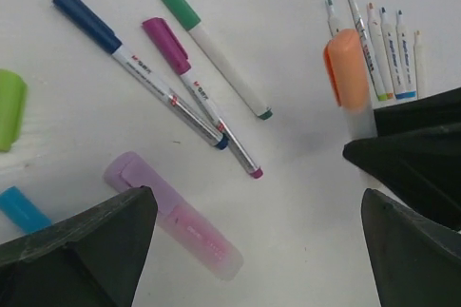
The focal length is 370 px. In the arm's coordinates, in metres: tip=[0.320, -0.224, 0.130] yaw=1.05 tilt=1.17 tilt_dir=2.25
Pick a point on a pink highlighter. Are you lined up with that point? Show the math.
Pink highlighter: at (127, 173)
Spot straight below the gripper: (140, 196)
Gap right in the picture ~ -0.015 m
Gap up in the picture ~ 0.013 m
Picture right, in the arm's axes = (cos(yaw), sin(yaw)) = (cos(1.05), sin(1.05)) = (0.498, 0.867)
Picture up, in the arm's axes = (-sin(yaw), cos(yaw)) = (-0.867, 0.498)
Move = gap right * picture right + gap up * picture up = -0.015 * (0.498, 0.867) + 0.013 * (-0.867, 0.498) = (-0.019, -0.007) m
Goal = tip + move = (0.320, -0.224) + (-0.019, -0.007) = (0.301, -0.231) m
Distance to move = sqrt((-0.019)**2 + (-0.007)**2) = 0.02025 m
Lined up (within 0.02 m)? 0.02025 >= 0.02, so no
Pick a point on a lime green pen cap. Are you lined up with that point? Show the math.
Lime green pen cap: at (5, 114)
Spot straight below the gripper: (140, 196)
Gap right in the picture ~ -0.078 m
Gap up in the picture ~ 0.041 m
Picture right, in the arm's axes = (cos(yaw), sin(yaw)) = (cos(1.05), sin(1.05)) = (0.498, 0.867)
Picture up, in the arm's axes = (-sin(yaw), cos(yaw)) = (-0.867, 0.498)
Move = gap right * picture right + gap up * picture up = -0.078 * (0.498, 0.867) + 0.041 * (-0.867, 0.498) = (-0.074, -0.047) m
Goal = tip + move = (0.320, -0.224) + (-0.074, -0.047) = (0.246, -0.271) m
Distance to move = sqrt((-0.074)**2 + (-0.047)**2) = 0.088 m
Lined up (within 0.02 m)? 0.088 >= 0.02, so no
